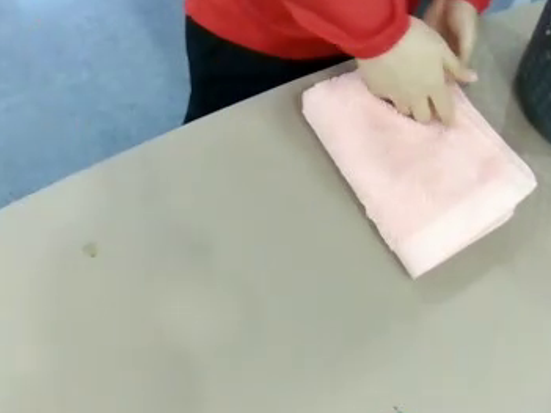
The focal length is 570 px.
Tell me which of the point at (118, 143) and the point at (379, 294) is more distant from the lens. -> point at (118, 143)
Kindly provide the distance between the table seen at (187, 366) and the point at (118, 143). (in inches) -> 46.9
From the camera's point of view, is the table seen at (187, 366) more than 40 in away? Reply YES or NO. -> NO.
Tell me which of the point at (504, 288) and the point at (132, 38) is more distant from the lens. -> point at (132, 38)
what depth is the point at (456, 140) at
(in inches) -> 26.7
How far back from the lens is the point at (94, 201) (inches)? -> 26.2
what's the real distance the point at (132, 38) to the point at (94, 201)
(in inches) -> 52.1
how far the point at (537, 394) from the point at (456, 140)
(in inches) -> 12.9
